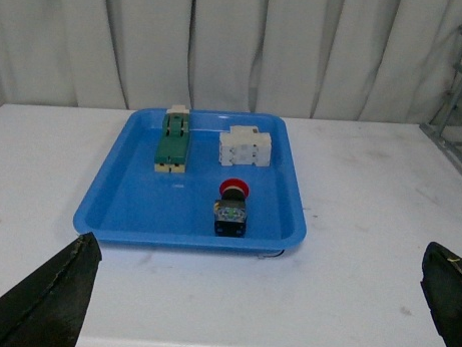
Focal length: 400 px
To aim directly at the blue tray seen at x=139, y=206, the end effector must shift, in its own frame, down.
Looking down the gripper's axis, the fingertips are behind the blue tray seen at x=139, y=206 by 341 millimeters.
